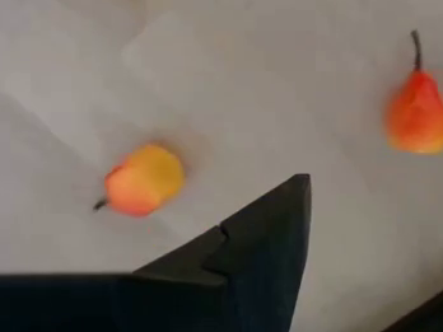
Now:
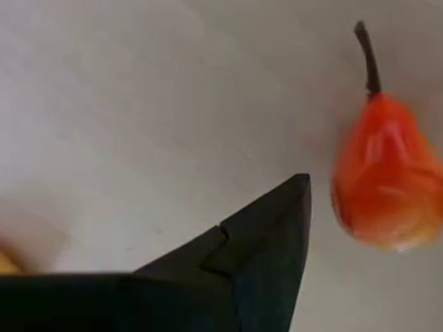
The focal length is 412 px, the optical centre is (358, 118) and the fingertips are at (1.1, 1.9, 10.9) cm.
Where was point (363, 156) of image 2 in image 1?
[411, 100]
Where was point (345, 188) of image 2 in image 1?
[396, 114]
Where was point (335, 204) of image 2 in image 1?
[387, 124]
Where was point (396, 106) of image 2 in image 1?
[428, 75]
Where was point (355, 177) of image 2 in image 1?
[403, 112]
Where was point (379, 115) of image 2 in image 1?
[420, 78]
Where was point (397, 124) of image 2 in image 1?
[429, 84]
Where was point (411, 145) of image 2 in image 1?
[436, 93]
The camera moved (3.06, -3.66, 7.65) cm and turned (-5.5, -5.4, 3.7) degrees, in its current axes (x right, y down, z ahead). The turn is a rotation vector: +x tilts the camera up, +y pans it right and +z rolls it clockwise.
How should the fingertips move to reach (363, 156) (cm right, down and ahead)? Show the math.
Match in image 1: (411, 100)
Lens distortion: small
Without the rotation = (411, 100) rotated by (5.5, 5.4, -3.7) degrees = (449, 55)
Parallax in y = 55 − 156 = -101 px
Pixels from centre = 55 − 118 = -63 px
Depth = (focal length × move down − pixels from centre × move ahead) ÷ parallax = (412 × (-3.66) − (-63) × 7.65) ÷ (-101) = (-1507.92 − (-481.95)) ÷ (-101) = -1025.97 ÷ (-101) = 10.2 cm
Right of the camera = (x − centre x) × depth ÷ focal length = (363 − 358) × 10.2 ÷ 412 = 0.1 cm
Down from the camera = (y − centre y) × depth ÷ focal length = (156 − 118) × 10.2 ÷ 412 = 0.9 cm
From the fingertips = (right, down, depth) − fingertips = (0.1, 0.9, 10.2) − (1.1, 1.9, 10.9) = (-1.0, -1.0, -0.7) cm
Would the fingertips close on that exact spot? maybe
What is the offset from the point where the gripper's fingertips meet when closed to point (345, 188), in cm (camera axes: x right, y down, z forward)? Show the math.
Match in image 1: (396, 114)
Lens distortion: small
Without the rotation = (396, 114) rotated by (5.5, 5.4, -3.7) degrees = (434, 70)
Parallax in y = 70 − 188 = -118 px
Pixels from centre = 70 − 118 = -48 px
Depth = (focal length × move down − pixels from centre × move ahead) ÷ parallax = (412 × (-3.66) − (-48) × 7.65) ÷ (-118) = (-1507.92 − (-367.2)) ÷ (-118) = -1140.72 ÷ (-118) = 9.7 cm
Right of the camera = (x − centre x) × depth ÷ focal length = (345 − 358) × 9.7 ÷ 412 = -0.3 cm
Down from the camera = (y − centre y) × depth ÷ focal length = (188 − 118) × 9.7 ÷ 412 = 1.6 cm
From the fingertips = (right, down, depth) − fingertips = (-0.3, 1.6, 9.7) − (1.1, 1.9, 10.9) = (-1.4, -0.3, -1.2) cm
Would the fingertips close on that exact spot? yes
